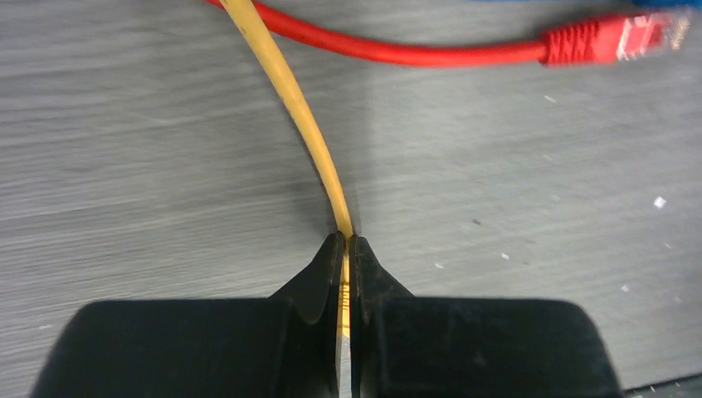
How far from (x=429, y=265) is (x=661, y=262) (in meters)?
0.142

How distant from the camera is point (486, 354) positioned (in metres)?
0.031

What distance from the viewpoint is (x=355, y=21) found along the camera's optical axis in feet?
0.356

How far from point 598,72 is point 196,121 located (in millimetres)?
144

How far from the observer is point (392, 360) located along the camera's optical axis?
3.2 cm

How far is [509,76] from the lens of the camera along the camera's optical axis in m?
0.126

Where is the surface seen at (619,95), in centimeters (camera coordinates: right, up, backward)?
(10.4, 4.0, -13.8)

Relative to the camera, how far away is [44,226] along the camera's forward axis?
0.127m

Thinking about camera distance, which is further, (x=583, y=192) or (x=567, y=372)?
(x=583, y=192)

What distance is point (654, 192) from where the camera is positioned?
0.555 ft

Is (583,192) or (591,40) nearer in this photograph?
(591,40)

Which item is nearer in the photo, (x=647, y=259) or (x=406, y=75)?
(x=406, y=75)

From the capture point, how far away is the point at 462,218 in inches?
6.21

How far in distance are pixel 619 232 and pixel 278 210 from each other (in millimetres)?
170

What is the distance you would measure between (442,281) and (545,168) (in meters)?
0.070

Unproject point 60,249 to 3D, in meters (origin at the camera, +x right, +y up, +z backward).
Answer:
(-0.109, -0.019, -0.133)

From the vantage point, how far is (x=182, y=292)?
154 millimetres
